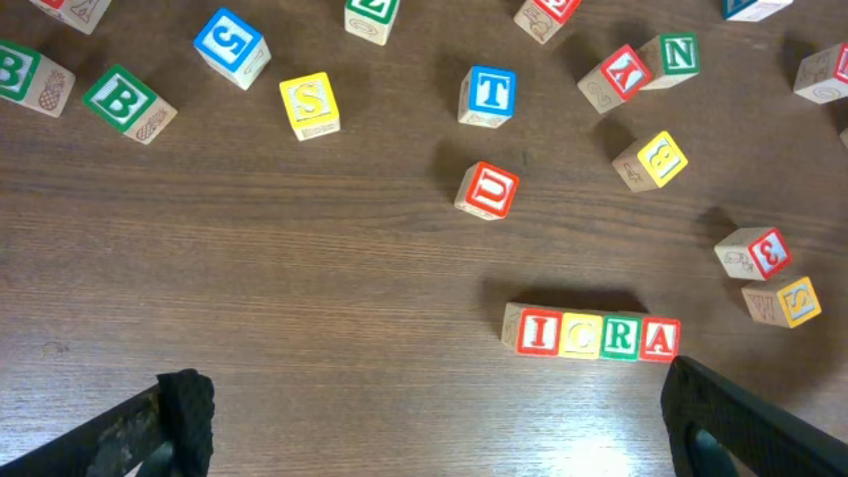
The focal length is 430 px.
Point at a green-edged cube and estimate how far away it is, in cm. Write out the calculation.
Location: (623, 326)
Opposite edges: (619, 359), (623, 316)
Apparent size = √((623 − 619)² + (359 − 316)²) = 43 px
Physical size ≈ 3.0 cm
Depth = focal length × physical size ÷ apparent size = 430 × 3.0 ÷ 43 = 30.0 cm
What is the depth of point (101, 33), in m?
0.275
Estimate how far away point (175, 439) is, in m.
0.087
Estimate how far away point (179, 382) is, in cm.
8.8
